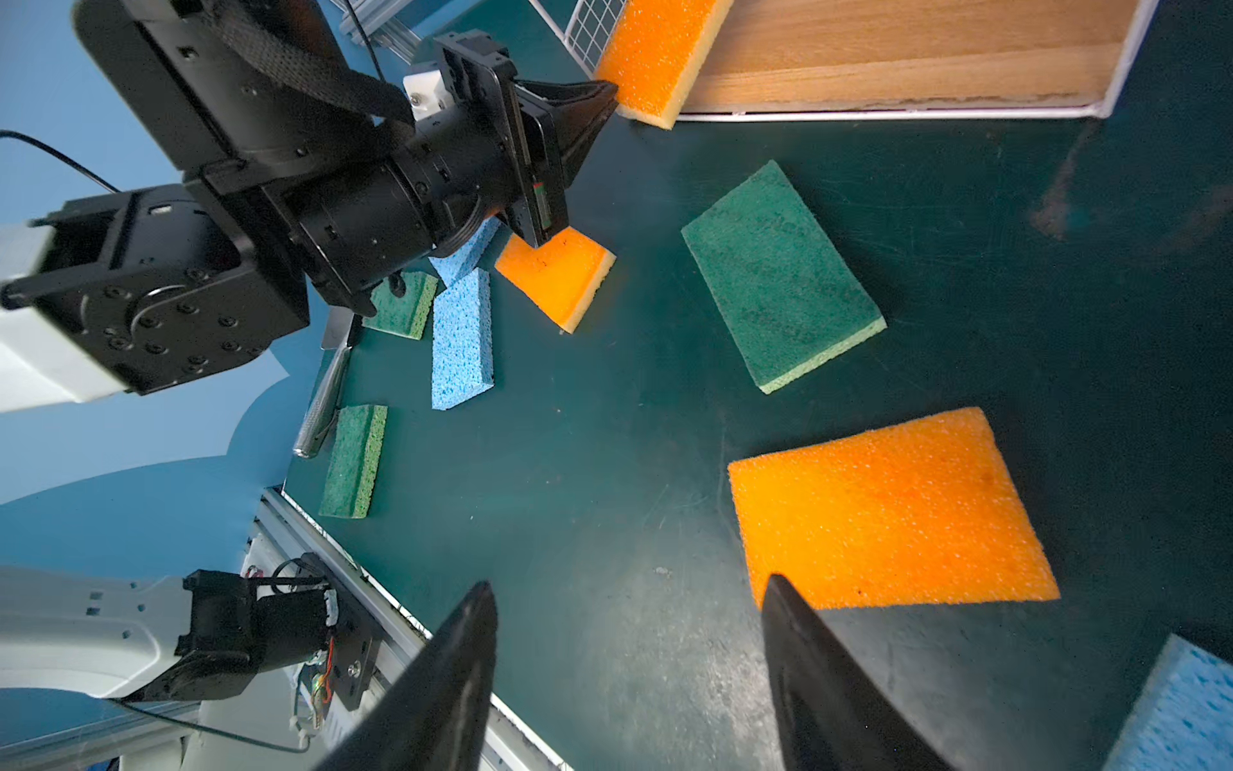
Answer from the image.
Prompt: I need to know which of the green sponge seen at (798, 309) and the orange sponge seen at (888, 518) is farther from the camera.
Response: the green sponge

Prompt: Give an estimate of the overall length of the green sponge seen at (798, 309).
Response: 11.9 centimetres

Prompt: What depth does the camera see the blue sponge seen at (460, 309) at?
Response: 44.4 centimetres

